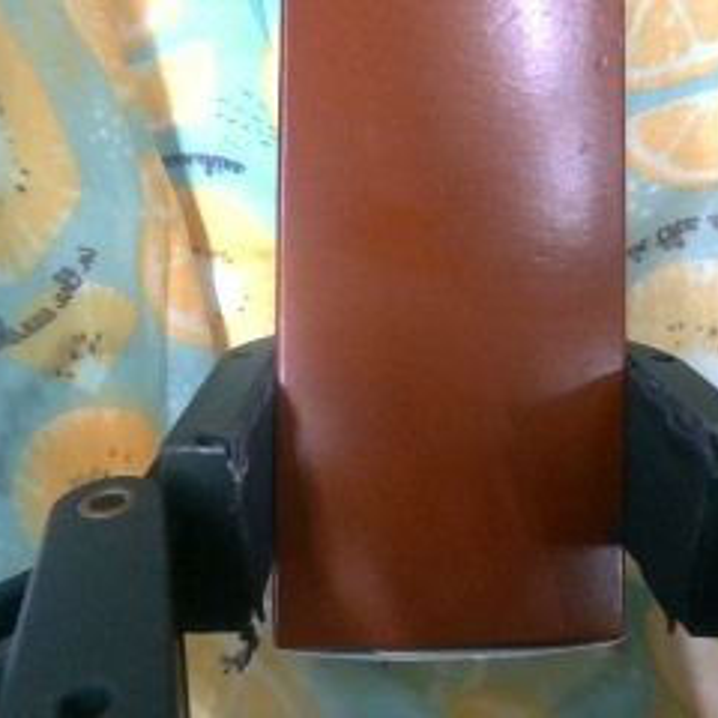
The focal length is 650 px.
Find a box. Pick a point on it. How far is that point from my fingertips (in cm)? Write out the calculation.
Where the fingertips would meet: pixel (430, 396), depth ≈ 11.2 cm
Box: pixel (450, 324), depth ≈ 8.8 cm
Forward = object depth - fingertip depth = 8.8 - 11.2 = -2.4 cm
Right of the fingertips ≈ 0.1 cm
Down from the fingertips ≈ -1.1 cm
Distance = √(forward² + right² + down²) = √((-2.4)² + 0.1² + (-1.1)²) = 2.6 cm
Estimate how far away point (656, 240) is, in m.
0.125
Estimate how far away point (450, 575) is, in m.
0.087
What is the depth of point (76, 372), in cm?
12.6
